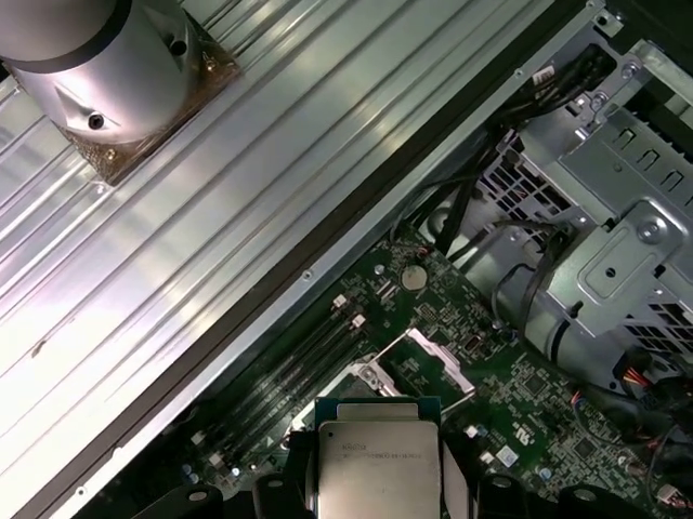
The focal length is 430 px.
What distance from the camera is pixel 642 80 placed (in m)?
0.23

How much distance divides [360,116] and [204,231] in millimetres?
174

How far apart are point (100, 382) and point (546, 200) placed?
38.7 centimetres

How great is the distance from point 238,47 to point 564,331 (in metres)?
0.38

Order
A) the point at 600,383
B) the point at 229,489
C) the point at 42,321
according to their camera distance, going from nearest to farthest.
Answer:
the point at 229,489
the point at 600,383
the point at 42,321

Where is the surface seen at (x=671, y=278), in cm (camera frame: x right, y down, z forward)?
(19.6, 0.8, 25.5)

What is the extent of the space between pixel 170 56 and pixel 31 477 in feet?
1.23

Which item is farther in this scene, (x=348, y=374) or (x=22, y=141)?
(x=22, y=141)

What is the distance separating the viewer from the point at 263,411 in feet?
1.08

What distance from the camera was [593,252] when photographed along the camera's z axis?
25.7 cm

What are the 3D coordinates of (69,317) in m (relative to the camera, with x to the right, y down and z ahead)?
(-0.244, 0.046, 0.378)

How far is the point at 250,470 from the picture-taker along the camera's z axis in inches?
12.90

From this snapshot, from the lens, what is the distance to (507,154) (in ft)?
0.92

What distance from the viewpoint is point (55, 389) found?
14.61 inches

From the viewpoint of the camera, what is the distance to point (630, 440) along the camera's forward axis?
315 mm

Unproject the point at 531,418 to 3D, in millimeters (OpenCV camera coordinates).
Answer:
(142, 117, 324)

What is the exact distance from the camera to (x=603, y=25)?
215 millimetres

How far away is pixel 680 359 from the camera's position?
0.992 feet

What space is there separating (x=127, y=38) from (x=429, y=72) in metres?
0.25

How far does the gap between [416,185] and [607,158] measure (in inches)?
5.81

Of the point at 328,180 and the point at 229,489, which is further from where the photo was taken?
the point at 328,180

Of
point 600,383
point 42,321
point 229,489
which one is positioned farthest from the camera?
point 42,321

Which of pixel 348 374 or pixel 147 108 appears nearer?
pixel 348 374
